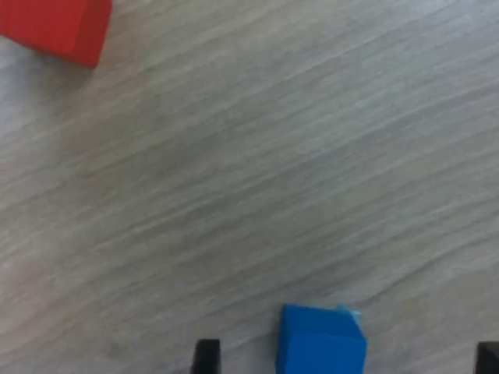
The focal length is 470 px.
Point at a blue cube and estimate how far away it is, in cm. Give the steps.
Pixel: (319, 343)
Edge pixels: (278, 339), (366, 339)
Apparent size = 366 − 278 = 88 px
Real size ≈ 3.2 cm
Depth = focal length × real size / apparent size = 470 × 3.2 / 88 = 17.1 cm
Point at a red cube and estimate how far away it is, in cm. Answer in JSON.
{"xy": [58, 27], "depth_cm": 14.3}
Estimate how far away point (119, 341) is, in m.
0.181
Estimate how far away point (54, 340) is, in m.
0.181
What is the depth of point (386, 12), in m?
0.169
